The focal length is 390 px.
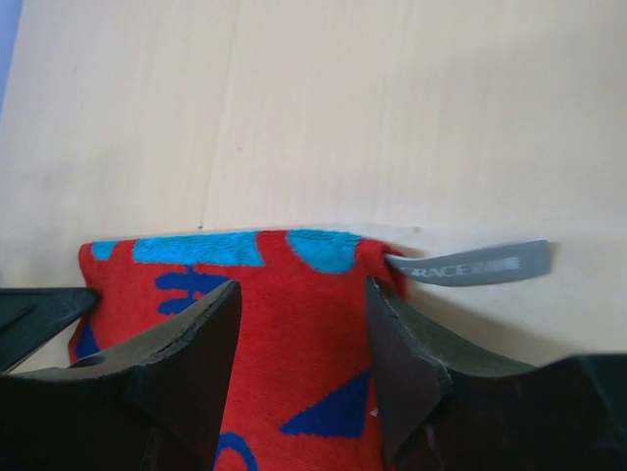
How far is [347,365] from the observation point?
15.5cm

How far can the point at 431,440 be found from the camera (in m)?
0.06

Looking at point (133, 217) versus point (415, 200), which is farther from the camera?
point (133, 217)

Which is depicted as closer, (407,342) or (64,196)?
(407,342)

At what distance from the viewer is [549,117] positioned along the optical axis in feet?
0.41

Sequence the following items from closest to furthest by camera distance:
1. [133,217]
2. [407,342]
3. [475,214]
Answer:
[407,342]
[475,214]
[133,217]

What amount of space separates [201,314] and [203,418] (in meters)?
0.03

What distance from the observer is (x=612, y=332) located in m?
0.11

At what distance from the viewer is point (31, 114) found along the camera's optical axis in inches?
17.42

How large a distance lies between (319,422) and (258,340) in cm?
4.6

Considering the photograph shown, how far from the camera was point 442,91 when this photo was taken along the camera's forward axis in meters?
0.15

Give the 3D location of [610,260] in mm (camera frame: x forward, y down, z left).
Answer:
(109, 7, -85)

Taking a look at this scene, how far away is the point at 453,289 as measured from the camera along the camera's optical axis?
0.13m

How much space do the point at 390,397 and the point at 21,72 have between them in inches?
23.83

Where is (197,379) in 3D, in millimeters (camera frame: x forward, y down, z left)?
(94, 35, 28)

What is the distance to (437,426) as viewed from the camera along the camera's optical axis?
2.36 inches

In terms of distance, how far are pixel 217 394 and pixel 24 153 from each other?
0.46m

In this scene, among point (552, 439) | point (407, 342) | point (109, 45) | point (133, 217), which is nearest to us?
point (552, 439)

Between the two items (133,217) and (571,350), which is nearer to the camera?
(571,350)

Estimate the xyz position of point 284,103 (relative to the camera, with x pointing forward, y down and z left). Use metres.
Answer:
(0.199, -0.067, 0.015)

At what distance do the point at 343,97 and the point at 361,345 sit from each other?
4.26 inches

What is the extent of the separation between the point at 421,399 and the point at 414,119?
0.12 meters

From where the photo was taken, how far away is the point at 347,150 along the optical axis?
0.17 metres
